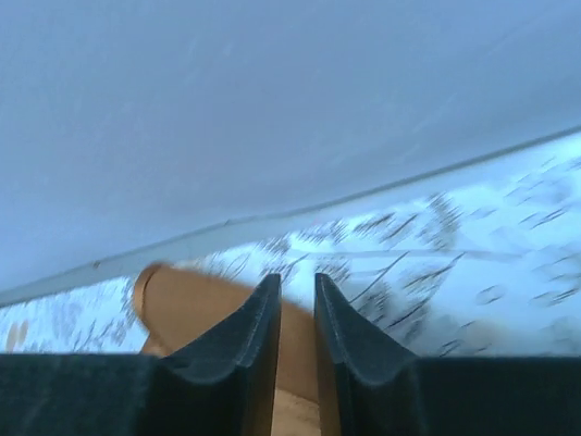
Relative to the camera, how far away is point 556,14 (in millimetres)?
101

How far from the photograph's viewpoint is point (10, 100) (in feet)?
0.498

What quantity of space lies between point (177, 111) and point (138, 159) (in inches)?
1.89

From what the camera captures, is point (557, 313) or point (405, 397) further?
point (557, 313)

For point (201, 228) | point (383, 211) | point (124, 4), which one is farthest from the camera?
point (201, 228)

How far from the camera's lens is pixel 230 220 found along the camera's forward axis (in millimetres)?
252

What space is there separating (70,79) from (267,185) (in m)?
0.091

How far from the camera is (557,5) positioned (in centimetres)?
9.9

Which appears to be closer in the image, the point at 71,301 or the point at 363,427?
the point at 363,427

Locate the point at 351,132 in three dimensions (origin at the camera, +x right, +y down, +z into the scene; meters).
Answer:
(0.022, -0.031, 0.154)

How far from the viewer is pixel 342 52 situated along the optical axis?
118mm

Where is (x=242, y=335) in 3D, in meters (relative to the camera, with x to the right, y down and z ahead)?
(-0.010, 0.025, 0.091)

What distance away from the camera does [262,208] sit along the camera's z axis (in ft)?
0.743

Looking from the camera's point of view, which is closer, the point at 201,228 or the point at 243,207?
the point at 243,207

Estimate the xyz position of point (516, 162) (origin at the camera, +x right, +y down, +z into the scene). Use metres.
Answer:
(0.072, -0.018, 0.134)

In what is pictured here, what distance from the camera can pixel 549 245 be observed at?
11.9 centimetres

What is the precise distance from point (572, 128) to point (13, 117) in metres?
0.193

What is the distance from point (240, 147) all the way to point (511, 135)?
98 mm

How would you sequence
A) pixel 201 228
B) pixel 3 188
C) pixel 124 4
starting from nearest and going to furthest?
pixel 124 4 → pixel 3 188 → pixel 201 228

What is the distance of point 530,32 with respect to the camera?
106 mm

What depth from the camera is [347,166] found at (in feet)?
0.574

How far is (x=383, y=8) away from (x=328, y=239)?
0.321ft

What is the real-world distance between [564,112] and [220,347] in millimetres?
120
